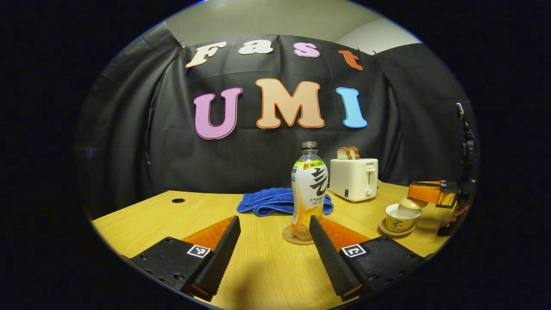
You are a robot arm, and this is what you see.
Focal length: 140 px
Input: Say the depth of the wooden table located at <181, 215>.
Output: That's 30.3 cm.
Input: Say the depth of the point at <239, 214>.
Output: That's 36.5 cm.
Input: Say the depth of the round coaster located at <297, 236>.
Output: That's 22.4 cm.
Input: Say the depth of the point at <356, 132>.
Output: That's 69.9 cm.
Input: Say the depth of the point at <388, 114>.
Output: That's 66.1 cm.
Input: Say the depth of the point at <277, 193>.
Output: That's 43.5 cm.
